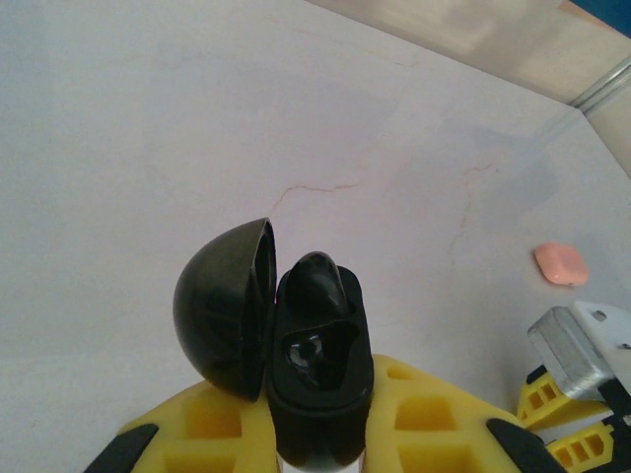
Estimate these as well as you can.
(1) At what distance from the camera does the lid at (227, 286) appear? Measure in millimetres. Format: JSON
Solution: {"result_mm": 68}
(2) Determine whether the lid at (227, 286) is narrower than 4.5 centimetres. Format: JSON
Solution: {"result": true}
